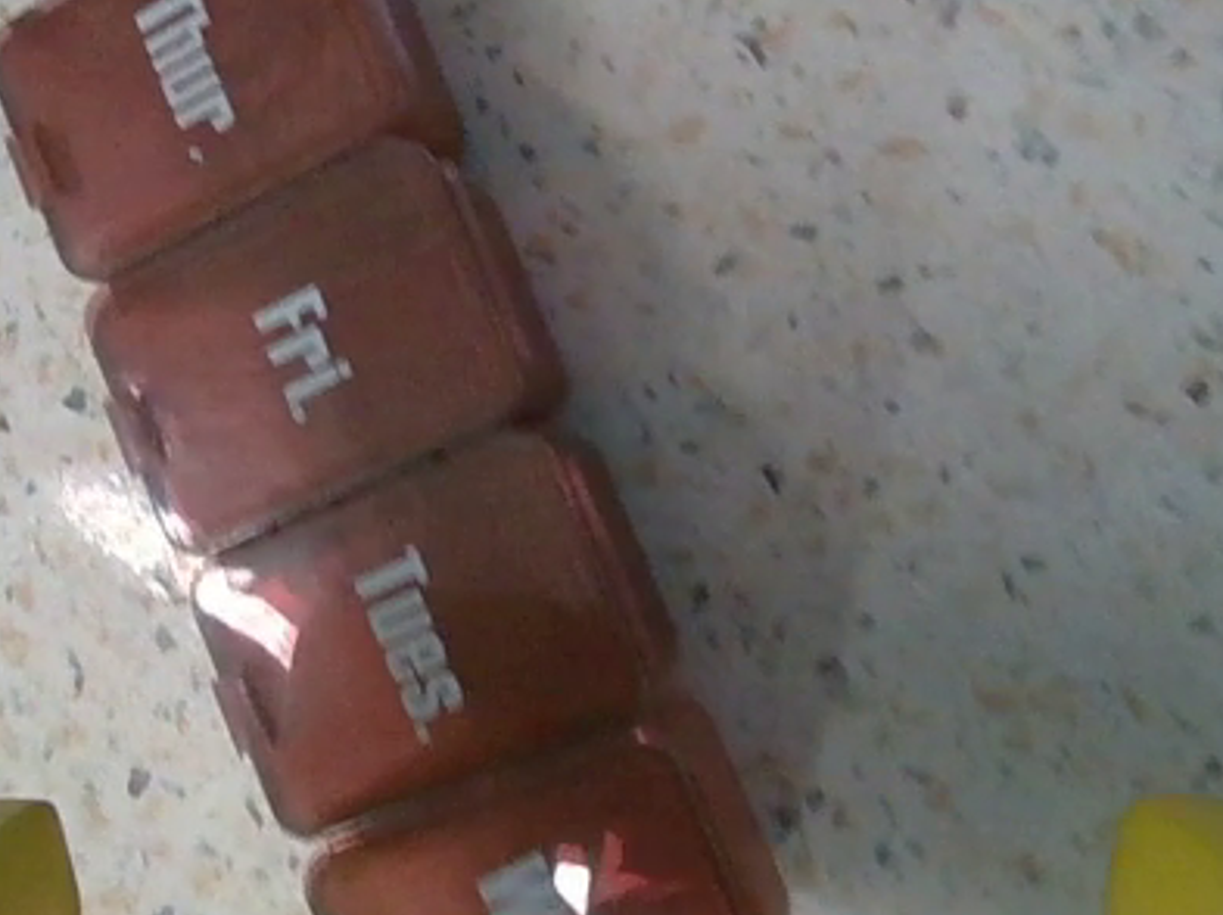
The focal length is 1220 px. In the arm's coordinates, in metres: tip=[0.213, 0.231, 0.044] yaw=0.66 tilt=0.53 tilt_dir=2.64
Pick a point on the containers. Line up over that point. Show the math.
Containers: pixel (393, 583)
Going straight down, the gripper lands at: (619, 811)
Error right in the image ≈ -0.020 m
Error up in the image ≈ 0.020 m
Image right, in the arm's axes = (cos(yaw), sin(yaw)) = (cos(0.66), sin(0.66)) = (0.790, 0.613)
Image up, in the arm's axes = (-sin(yaw), cos(yaw)) = (-0.613, 0.790)
Move = error right × image right + error up × image up = -0.020 × (0.790, 0.613) + 0.020 × (-0.613, 0.790) = (-0.028, 0.004) m
Target = tip + move = (0.213, 0.231) + (-0.028, 0.004) = (0.185, 0.235) m
Length of the move = √((-0.028)² + 0.004²) = 0.028 m
Lined up before the move (within 0.02 m)? 0.028 ≥ 0.02, so no
